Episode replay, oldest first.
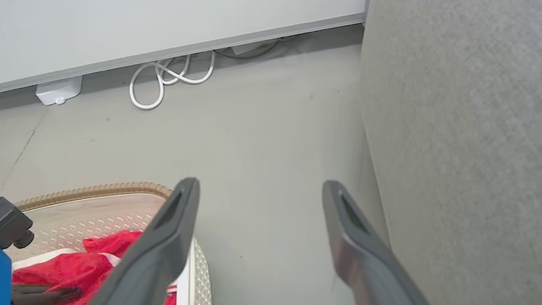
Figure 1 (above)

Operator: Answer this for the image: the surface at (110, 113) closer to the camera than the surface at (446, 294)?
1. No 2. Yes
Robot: 1. No
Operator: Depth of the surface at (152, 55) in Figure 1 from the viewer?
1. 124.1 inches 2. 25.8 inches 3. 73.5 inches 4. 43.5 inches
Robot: 2. 25.8 inches
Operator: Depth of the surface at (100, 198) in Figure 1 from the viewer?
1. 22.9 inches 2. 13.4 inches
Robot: 2. 13.4 inches
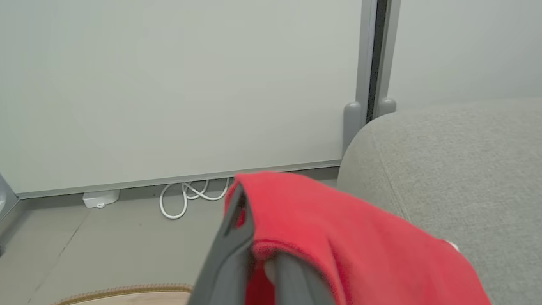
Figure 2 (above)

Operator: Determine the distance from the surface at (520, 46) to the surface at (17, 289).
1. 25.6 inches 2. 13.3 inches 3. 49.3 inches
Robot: 3. 49.3 inches
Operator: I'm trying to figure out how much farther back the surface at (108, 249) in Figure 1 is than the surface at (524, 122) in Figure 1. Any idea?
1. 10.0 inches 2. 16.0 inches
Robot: 1. 10.0 inches
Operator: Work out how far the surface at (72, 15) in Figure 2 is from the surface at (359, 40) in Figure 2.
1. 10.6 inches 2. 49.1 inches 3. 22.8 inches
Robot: 3. 22.8 inches
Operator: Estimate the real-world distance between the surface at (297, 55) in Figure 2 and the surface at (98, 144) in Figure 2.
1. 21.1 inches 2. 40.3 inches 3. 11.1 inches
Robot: 1. 21.1 inches
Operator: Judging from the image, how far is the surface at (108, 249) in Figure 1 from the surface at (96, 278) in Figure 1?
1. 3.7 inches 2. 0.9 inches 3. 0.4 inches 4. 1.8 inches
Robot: 4. 1.8 inches
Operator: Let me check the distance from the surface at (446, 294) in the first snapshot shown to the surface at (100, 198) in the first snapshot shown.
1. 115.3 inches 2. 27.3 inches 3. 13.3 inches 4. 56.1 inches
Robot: 3. 13.3 inches
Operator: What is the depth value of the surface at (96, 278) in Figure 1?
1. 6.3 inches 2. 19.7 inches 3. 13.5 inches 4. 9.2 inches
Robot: 3. 13.5 inches
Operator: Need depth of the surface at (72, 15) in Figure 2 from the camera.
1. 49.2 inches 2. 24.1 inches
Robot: 2. 24.1 inches
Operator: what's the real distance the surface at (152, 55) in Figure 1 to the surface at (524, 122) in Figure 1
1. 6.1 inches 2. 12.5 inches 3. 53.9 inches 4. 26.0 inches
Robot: 4. 26.0 inches
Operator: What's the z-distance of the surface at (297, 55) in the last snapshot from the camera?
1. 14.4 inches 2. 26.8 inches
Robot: 2. 26.8 inches
